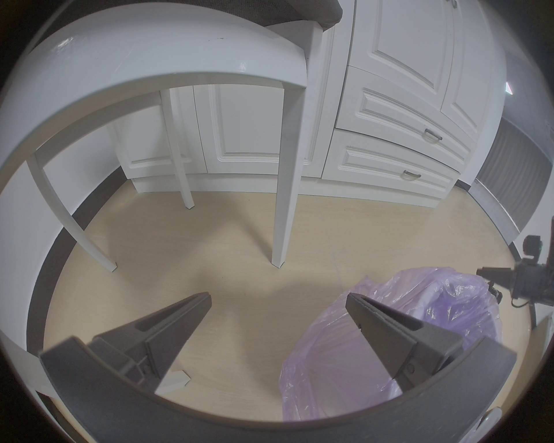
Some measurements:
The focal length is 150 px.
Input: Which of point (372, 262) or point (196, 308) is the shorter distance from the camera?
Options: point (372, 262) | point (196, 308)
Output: point (196, 308)
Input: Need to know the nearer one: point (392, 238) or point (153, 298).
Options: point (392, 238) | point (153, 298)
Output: point (153, 298)
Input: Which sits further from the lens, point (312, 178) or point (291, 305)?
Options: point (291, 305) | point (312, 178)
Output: point (312, 178)
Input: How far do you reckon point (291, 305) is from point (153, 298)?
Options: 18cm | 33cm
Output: 33cm
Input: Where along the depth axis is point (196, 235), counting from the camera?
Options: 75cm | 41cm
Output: 41cm
